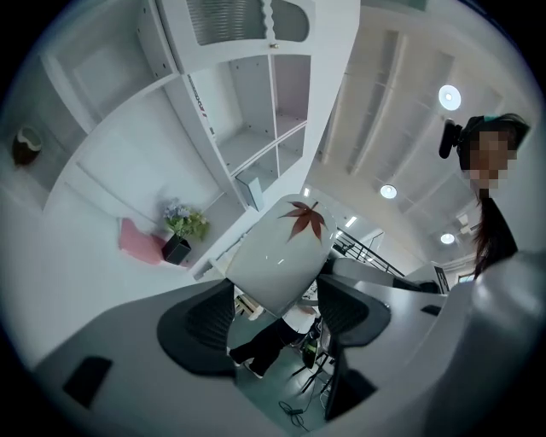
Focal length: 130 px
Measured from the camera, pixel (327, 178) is 589.9 centimeters away.
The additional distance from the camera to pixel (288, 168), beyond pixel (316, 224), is 81.5 centimeters.
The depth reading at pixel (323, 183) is 603.0 centimeters.
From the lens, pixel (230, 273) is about 8.2 centimeters away.
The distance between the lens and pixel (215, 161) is 49.2 centimeters.
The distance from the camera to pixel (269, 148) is 62.6 centimeters.
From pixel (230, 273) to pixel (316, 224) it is 7.1 centimeters.
